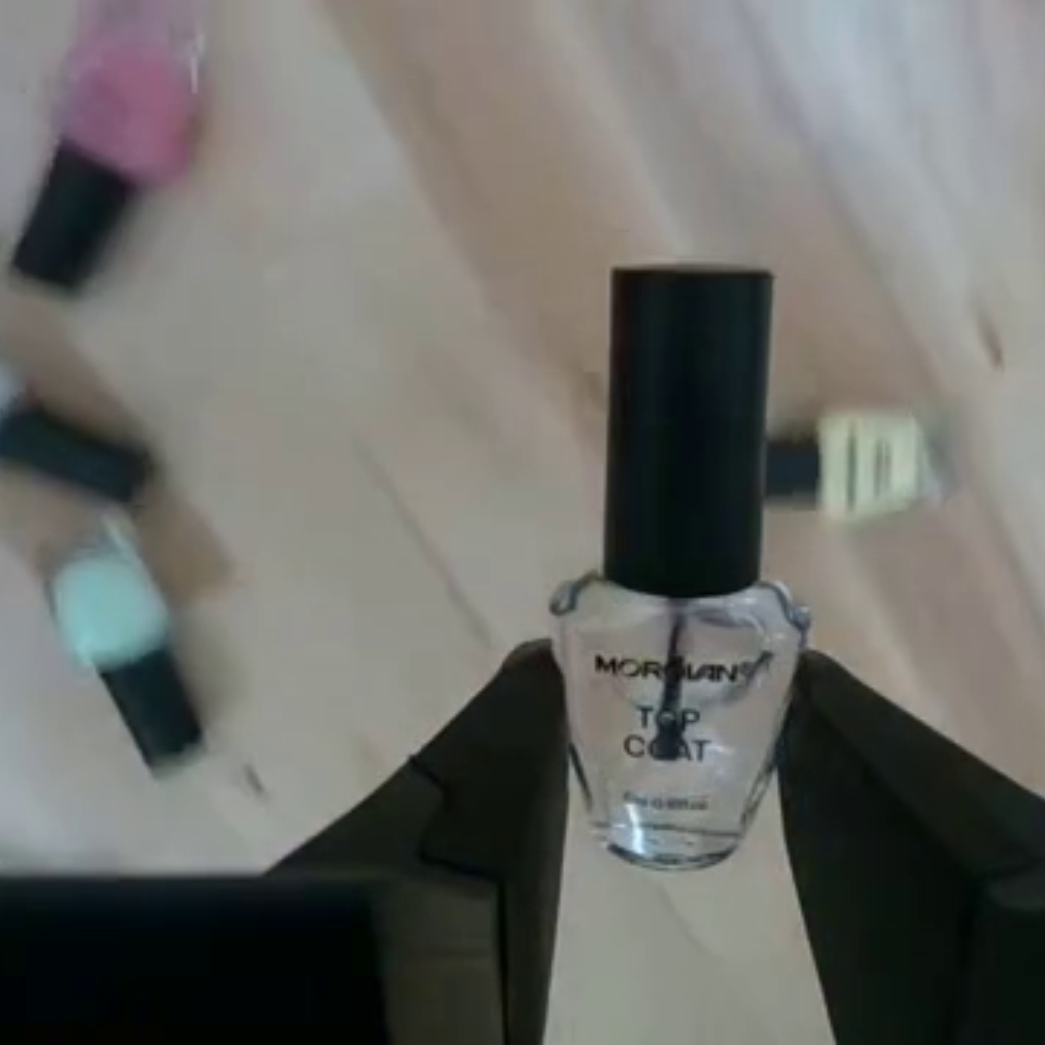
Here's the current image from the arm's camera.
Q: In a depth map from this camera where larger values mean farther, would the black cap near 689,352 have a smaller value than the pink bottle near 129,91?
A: yes
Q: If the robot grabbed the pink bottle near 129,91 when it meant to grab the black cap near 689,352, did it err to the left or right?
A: left
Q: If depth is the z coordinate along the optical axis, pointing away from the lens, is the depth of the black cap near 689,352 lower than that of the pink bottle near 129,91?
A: yes
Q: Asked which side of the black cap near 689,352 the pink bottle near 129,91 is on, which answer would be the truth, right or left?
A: left
